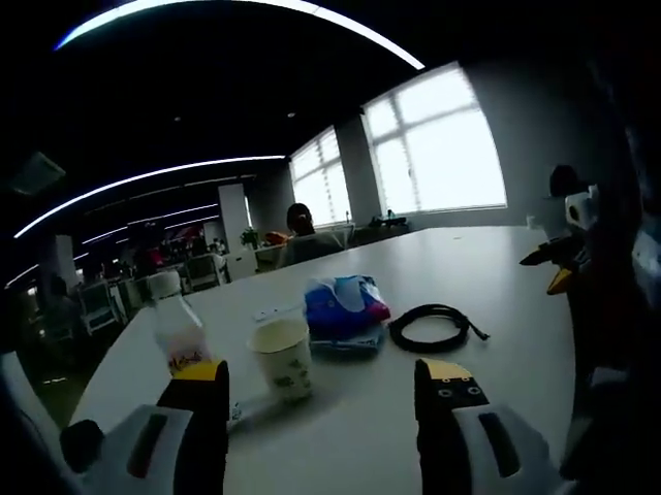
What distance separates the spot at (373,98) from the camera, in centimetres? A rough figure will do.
It's 260 centimetres away.

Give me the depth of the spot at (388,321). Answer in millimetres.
It's 379 millimetres away.

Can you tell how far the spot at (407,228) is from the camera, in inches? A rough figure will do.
About 103 inches.

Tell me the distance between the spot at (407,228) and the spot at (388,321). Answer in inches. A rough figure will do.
They're about 97 inches apart.

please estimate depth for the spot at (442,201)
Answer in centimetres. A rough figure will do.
That's 227 centimetres.

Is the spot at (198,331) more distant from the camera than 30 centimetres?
No

